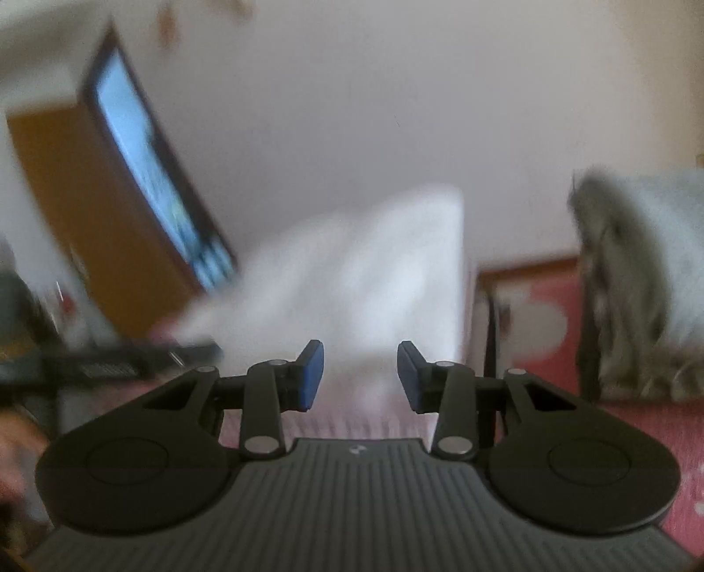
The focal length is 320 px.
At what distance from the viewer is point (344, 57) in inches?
36.50

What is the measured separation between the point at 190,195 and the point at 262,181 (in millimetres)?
561

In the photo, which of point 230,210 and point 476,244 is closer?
point 476,244

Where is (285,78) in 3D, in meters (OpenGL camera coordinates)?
(-0.258, 0.703, -1.038)

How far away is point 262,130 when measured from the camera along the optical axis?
1.216m

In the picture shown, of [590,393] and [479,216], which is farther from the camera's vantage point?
[479,216]

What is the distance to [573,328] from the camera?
0.977 feet

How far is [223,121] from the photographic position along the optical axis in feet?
4.094

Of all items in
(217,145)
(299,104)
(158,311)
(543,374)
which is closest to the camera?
(543,374)

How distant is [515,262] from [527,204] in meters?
0.244

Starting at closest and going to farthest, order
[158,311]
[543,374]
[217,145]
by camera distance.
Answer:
1. [543,374]
2. [217,145]
3. [158,311]

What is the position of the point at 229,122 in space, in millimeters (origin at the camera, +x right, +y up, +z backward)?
(-549, 638, -1244)

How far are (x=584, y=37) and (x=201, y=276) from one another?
2729 millimetres

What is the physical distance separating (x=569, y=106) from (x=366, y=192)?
31.25 inches

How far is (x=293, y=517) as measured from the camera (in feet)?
0.127

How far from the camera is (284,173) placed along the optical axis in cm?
130.7

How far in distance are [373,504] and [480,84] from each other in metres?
1.059

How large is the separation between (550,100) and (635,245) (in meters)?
0.886

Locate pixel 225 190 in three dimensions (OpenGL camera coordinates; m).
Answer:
(-0.643, 0.397, -1.498)

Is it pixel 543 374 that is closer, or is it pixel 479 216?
pixel 543 374

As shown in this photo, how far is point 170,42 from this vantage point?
104.4cm

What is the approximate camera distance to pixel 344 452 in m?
0.055

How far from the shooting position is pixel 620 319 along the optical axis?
15.8 centimetres
